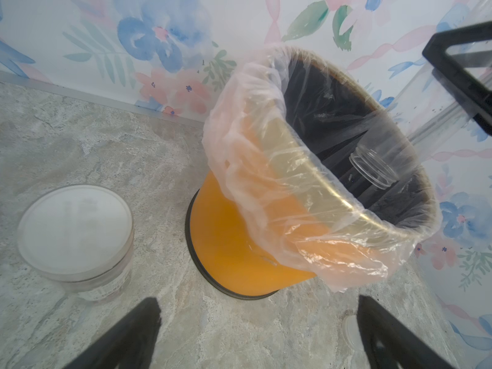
> A hand sweeping in sideways from the right side of the frame would come level with which one first, the white lid located at <75, 230> or the small translucent lid located at <350, 331>?
the small translucent lid
> Scanning the image from left to right, is the white lid located at <75, 230> passed before the small translucent lid located at <350, 331>?
yes
> If something moved straight from the lens to each object at the same pace, which trip, to the white lid located at <75, 230> or the small translucent lid located at <350, 331>, would be slower?
the small translucent lid
> In top-left-origin pixel coordinates, would checking whether the y of the white lid located at <75, 230> is below the y of the small translucent lid located at <350, 331> numerically return true?
yes
> In a depth map where nearer surfaces are rendered brighter, which of the small translucent lid located at <350, 331> or the white lid located at <75, 230> would appear darker?
the small translucent lid
